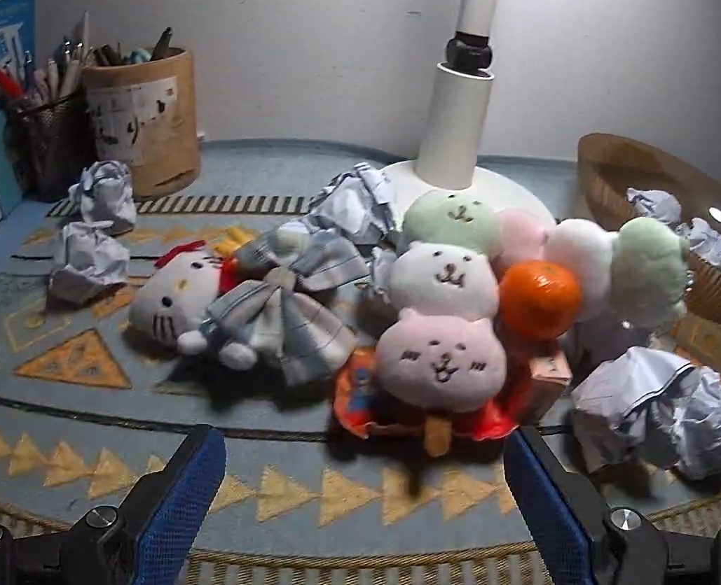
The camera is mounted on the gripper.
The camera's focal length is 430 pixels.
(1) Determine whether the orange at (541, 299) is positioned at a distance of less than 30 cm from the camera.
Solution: Yes.
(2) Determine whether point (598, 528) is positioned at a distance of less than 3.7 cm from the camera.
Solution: No.
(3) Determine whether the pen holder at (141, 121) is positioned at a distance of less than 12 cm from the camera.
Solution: No.
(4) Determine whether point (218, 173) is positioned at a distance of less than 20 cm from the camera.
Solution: No.
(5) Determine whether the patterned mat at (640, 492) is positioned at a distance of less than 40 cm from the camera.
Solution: Yes.
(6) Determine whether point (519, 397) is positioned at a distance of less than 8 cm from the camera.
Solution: No.
